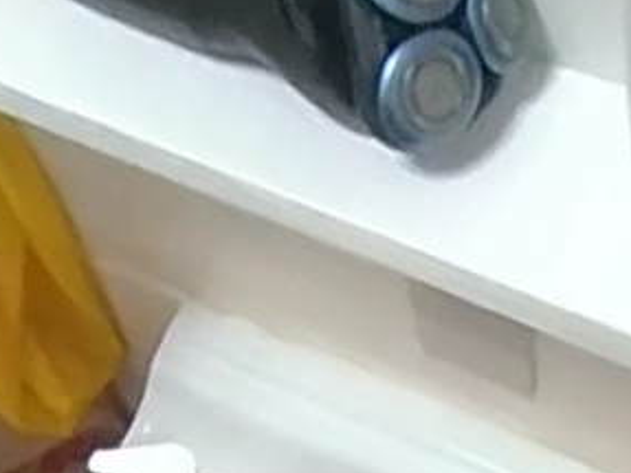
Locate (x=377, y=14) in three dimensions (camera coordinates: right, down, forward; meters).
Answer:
(0.015, -0.053, 0.369)

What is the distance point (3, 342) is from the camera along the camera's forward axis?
2.570ft

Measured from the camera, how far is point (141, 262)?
0.847m

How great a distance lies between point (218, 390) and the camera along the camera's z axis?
74.4 centimetres

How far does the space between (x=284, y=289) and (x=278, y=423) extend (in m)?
0.069

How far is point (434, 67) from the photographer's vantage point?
1.216 ft

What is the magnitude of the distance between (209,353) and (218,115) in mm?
213

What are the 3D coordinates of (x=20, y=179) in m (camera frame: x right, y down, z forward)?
(-0.142, -0.027, 0.734)

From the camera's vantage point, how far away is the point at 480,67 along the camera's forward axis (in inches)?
14.86

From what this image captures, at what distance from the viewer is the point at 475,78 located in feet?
1.238

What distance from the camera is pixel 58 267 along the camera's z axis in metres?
0.772

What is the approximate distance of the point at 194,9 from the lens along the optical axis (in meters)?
0.415

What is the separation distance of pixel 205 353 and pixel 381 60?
39.4cm

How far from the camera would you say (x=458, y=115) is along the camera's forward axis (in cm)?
37.5

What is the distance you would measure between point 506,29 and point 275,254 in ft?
1.159

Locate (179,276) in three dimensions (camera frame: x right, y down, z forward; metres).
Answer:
(-0.077, 0.023, 0.851)
